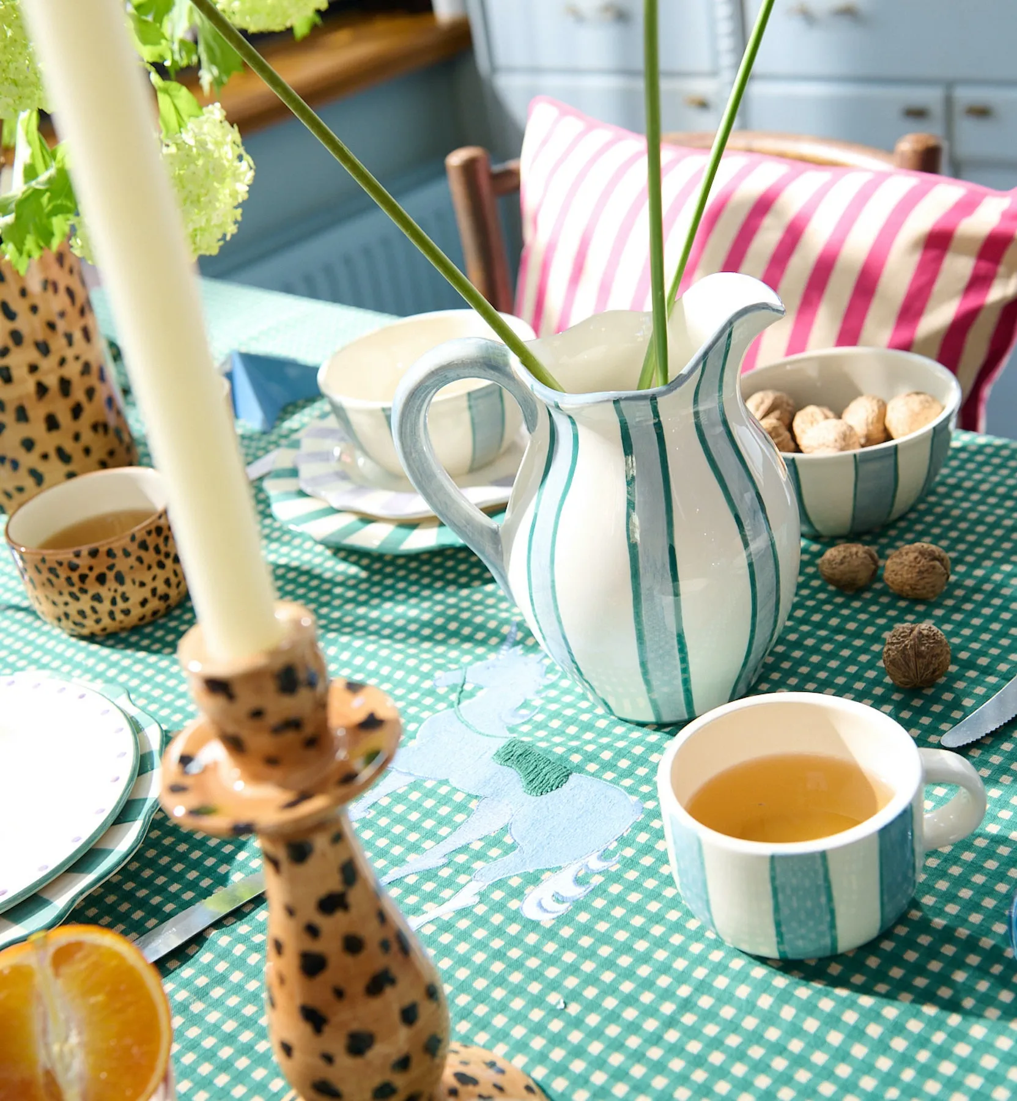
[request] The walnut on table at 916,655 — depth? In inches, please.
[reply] Looking through the camera, the walnut on table at 916,655 is about 37.3 inches away.
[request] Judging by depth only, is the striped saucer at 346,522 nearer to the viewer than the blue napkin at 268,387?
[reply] Yes.
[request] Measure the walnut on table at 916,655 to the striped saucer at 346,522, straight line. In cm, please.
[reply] Measured in 3D, the distance from the walnut on table at 916,655 to the striped saucer at 346,522 is 36.8 centimetres.
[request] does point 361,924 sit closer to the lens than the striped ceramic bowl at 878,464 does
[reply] Yes.
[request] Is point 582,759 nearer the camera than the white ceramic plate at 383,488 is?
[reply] Yes.
